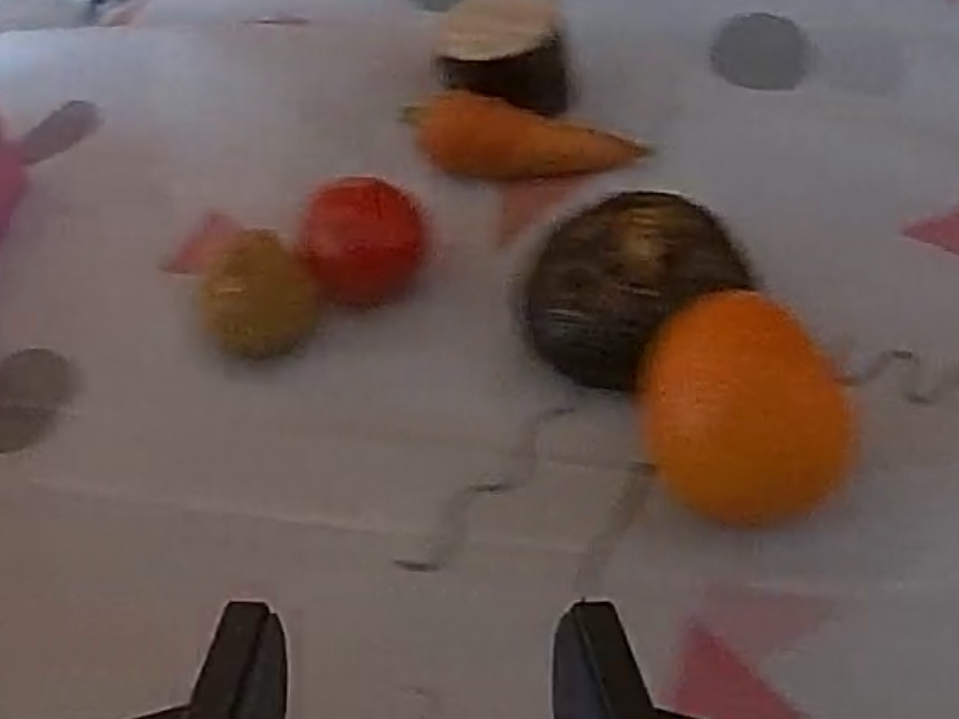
### Turn this picture upside down. Is the small tan ball-shaped fruit seen at (257, 300) then on the right or left of the orange seen at (751, 429)?
Options: right | left
right

### If I poke the left side of the small tan ball-shaped fruit seen at (257, 300), as seen in the image, does it move closer to the orange seen at (751, 429)?
Options: no | yes
yes

